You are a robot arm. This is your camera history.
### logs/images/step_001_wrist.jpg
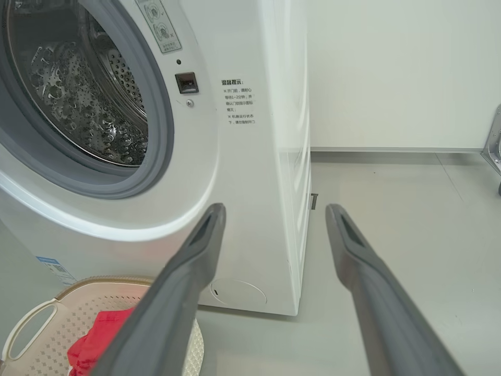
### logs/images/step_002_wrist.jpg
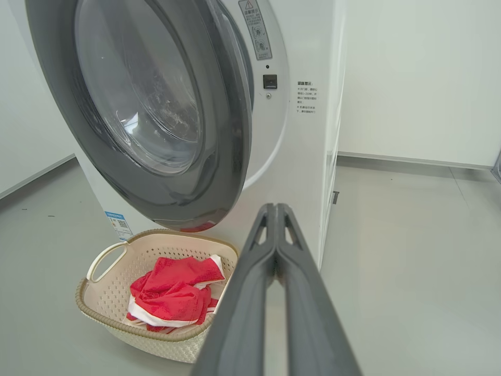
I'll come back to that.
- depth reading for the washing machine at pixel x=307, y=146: 0.421 meters
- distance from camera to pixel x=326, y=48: 0.345 meters
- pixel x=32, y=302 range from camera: 0.643 meters
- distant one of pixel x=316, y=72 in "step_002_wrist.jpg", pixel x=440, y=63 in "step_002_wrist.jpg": pixel x=440, y=63 in "step_002_wrist.jpg"
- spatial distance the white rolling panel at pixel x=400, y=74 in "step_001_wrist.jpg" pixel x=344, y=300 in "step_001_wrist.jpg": 0.652 meters
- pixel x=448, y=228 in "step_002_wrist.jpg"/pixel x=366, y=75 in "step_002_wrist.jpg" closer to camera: pixel x=448, y=228 in "step_002_wrist.jpg"
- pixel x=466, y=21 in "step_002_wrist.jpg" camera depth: 0.701 meters
